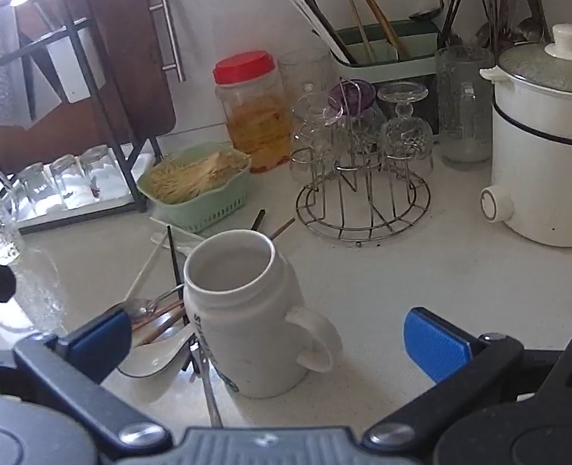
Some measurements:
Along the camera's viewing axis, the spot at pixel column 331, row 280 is 436 mm out.
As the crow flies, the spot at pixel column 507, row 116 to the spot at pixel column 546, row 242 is 142 mm.
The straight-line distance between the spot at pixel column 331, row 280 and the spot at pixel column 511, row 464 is 390 mm.
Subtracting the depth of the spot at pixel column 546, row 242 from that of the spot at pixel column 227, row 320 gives -115 mm.
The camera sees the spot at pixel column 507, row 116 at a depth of 371 mm.
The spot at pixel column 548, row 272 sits 375 mm from the camera.
